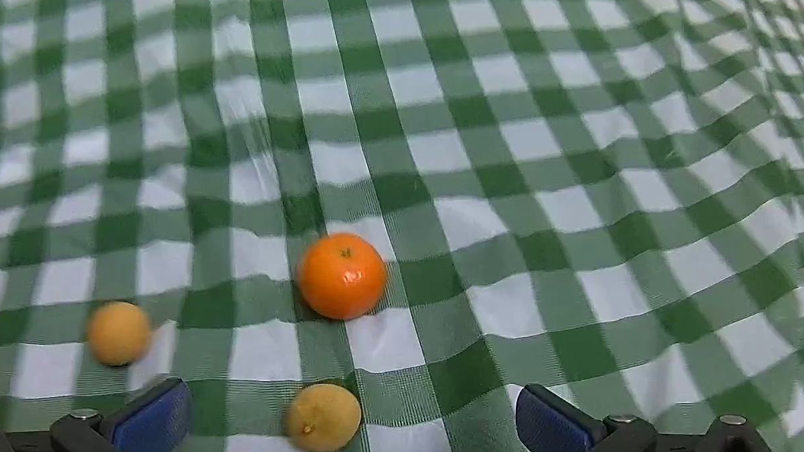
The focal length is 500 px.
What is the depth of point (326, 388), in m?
0.180
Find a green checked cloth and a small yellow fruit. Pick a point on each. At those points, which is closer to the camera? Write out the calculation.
Green checked cloth: pixel (427, 55), depth ≈ 31.9 cm
Small yellow fruit: pixel (324, 417), depth ≈ 17.4 cm
Depths: 17.4 < 31.9
Answer: small yellow fruit
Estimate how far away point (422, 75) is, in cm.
31.3
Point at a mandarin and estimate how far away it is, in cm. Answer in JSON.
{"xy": [340, 275], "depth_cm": 21.0}
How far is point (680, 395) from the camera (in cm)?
17.1
